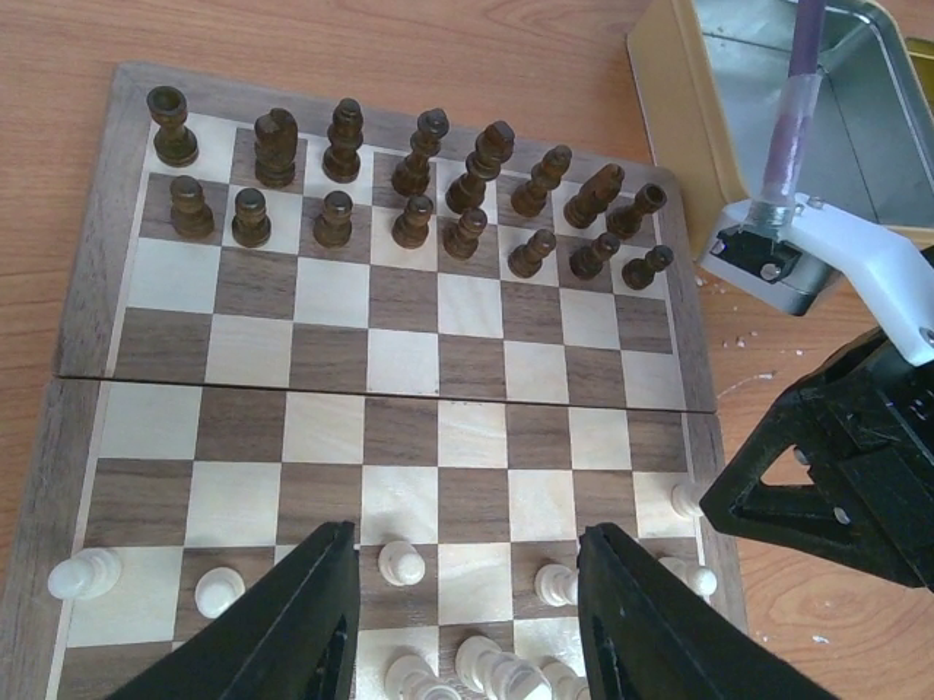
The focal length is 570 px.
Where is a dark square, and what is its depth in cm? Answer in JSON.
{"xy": [241, 423], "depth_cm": 21.5}
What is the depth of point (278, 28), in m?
0.304
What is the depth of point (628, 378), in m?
0.275
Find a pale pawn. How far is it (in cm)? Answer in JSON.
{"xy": [89, 575], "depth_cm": 17.5}
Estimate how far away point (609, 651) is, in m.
0.084
